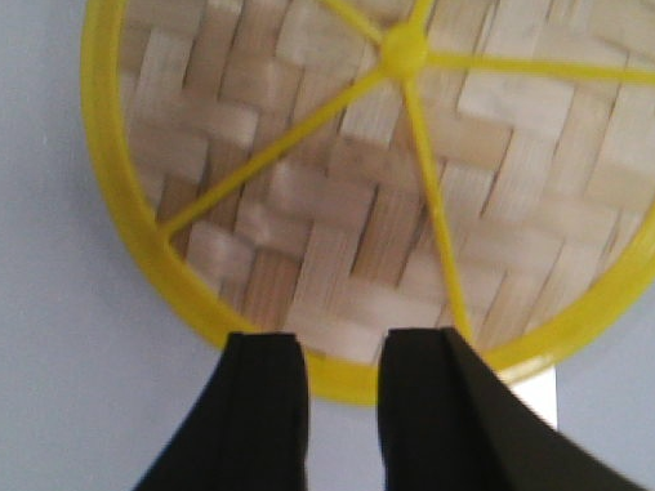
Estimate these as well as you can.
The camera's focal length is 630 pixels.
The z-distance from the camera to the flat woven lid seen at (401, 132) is twenty centimetres.
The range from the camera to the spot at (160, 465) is eight centimetres.
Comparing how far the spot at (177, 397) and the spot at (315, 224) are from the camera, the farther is the spot at (177, 397).
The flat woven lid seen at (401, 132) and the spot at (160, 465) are fourteen centimetres apart.
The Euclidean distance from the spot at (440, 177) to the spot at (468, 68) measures three centimetres.
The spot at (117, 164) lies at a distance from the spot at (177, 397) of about nine centimetres.
